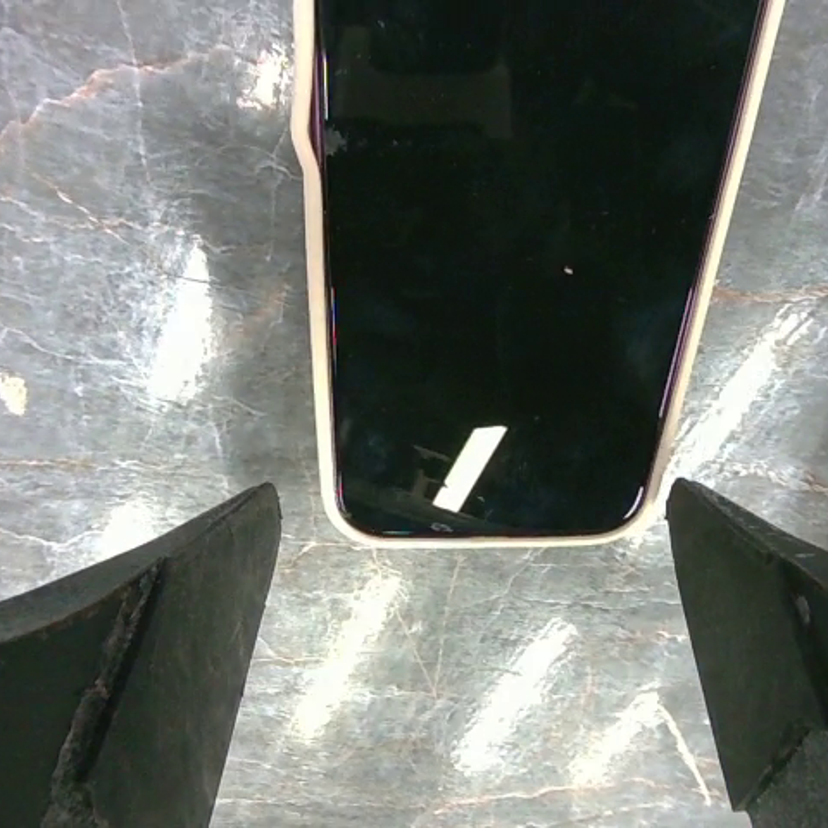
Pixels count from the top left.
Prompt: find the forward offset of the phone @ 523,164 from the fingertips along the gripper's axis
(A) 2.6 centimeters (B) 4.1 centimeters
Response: A

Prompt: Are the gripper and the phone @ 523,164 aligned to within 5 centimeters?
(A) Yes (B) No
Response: B

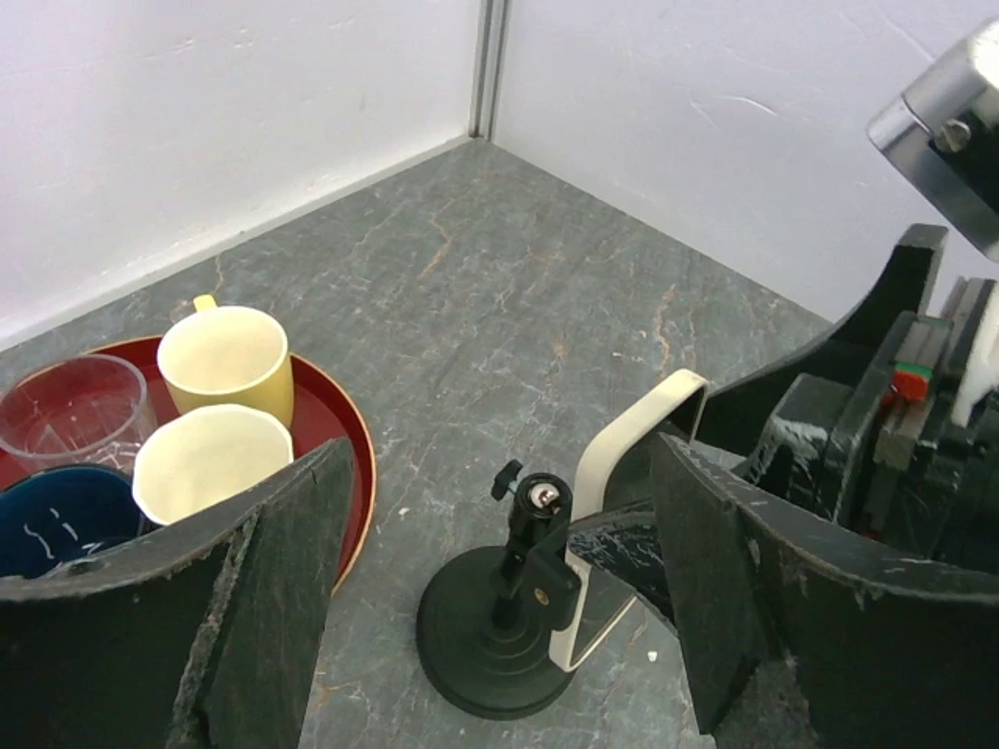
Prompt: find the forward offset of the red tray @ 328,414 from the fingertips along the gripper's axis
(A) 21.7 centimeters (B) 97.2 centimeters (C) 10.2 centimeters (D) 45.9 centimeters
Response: A

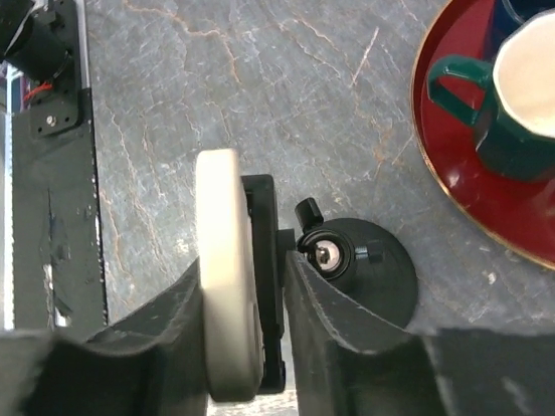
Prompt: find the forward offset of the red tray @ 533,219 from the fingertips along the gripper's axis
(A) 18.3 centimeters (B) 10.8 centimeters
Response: B

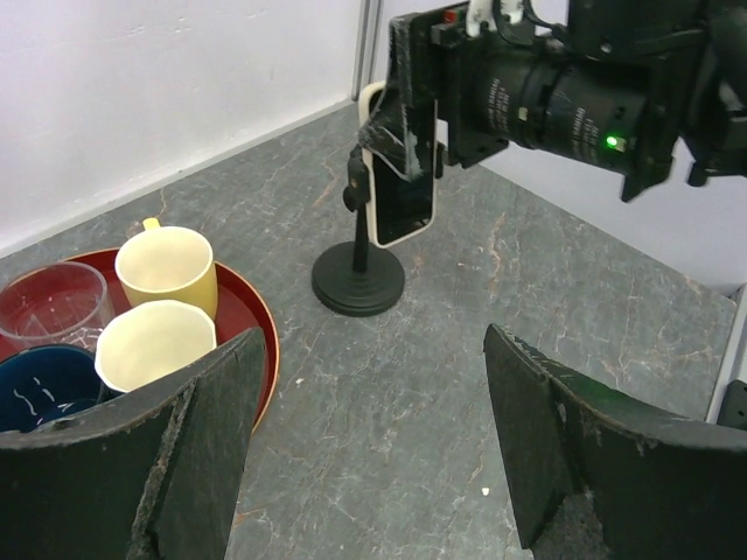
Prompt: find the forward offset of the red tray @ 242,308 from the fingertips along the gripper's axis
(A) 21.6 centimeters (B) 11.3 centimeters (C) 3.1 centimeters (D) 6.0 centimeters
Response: A

